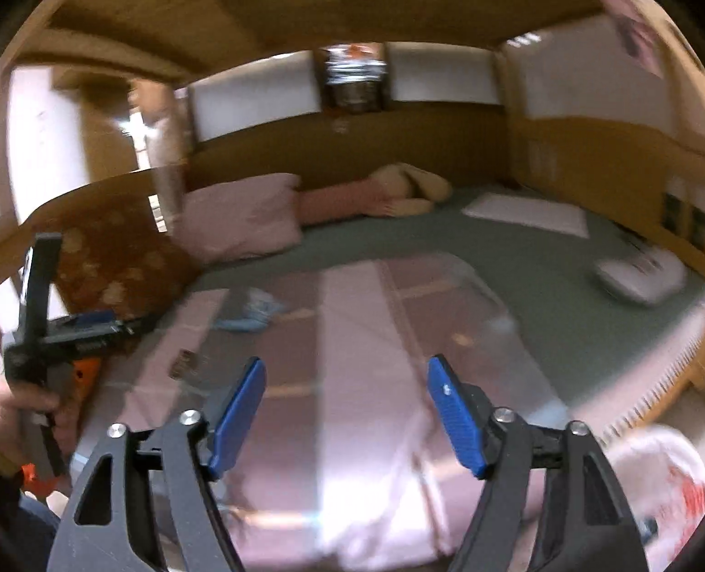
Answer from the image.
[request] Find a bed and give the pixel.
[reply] (x=513, y=275)
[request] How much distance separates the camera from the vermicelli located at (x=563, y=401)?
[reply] I don't see any vermicelli in this image.
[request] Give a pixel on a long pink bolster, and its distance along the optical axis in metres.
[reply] (x=335, y=200), 1.133 meters
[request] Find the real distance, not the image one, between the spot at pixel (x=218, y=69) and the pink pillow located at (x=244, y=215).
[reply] ~0.940 meters.
